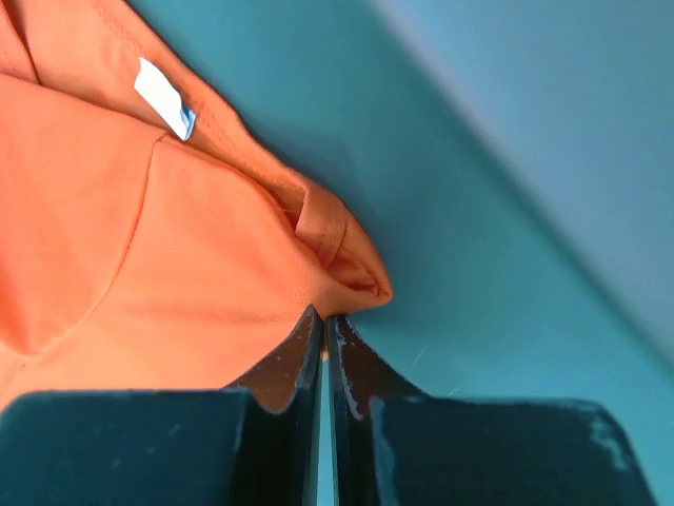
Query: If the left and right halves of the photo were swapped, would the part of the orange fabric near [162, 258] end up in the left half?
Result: no
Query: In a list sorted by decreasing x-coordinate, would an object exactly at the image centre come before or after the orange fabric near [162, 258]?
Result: before
